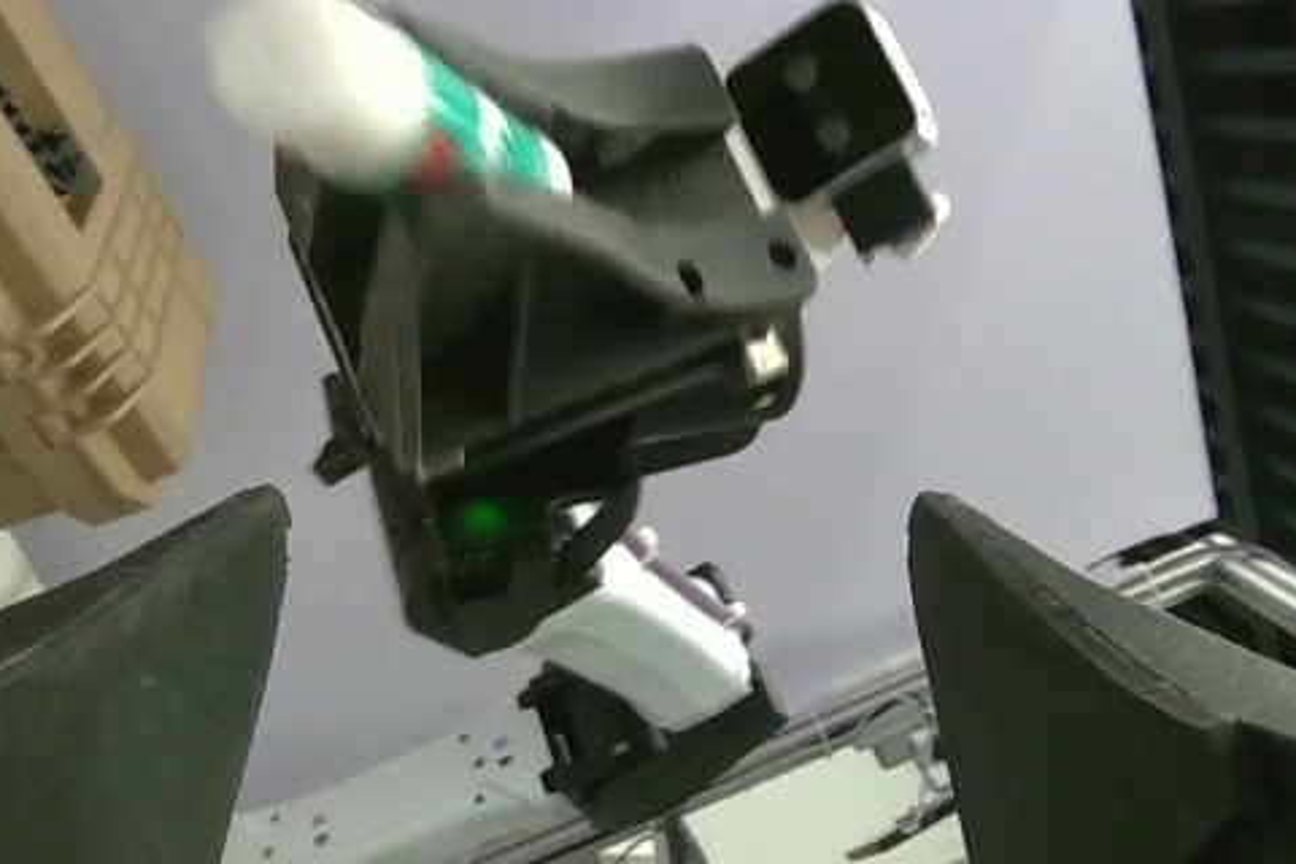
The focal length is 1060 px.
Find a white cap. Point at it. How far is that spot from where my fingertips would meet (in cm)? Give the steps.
Where the fingertips would meet: at (598, 514), depth ≈ 14.9 cm
White cap: at (328, 82), depth ≈ 14.5 cm
Ahead = object depth − fingertip depth = 14.5 − 14.9 = -0.4 cm
Right of the fingertips ≈ -3.7 cm
Down from the fingertips ≈ -6.0 cm
Total distance = √(ahead² + right² + down²) = √((-0.4)² + (-3.7)² + (-6.0)²) = 7.1 cm
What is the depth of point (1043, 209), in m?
0.857
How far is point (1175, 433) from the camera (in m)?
0.950
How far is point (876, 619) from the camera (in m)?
0.956
